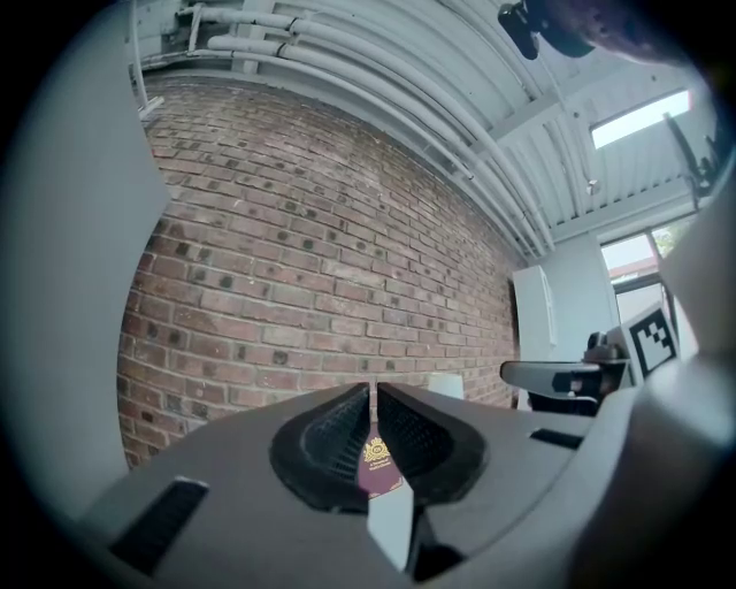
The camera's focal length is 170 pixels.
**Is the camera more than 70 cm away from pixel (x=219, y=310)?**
no

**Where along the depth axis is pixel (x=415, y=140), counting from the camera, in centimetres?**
107 cm

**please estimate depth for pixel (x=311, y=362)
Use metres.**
0.46 m

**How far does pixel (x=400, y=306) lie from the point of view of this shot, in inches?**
26 in

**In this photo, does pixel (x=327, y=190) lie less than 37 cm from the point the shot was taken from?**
no

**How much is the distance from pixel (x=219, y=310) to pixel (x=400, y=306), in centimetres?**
59 cm

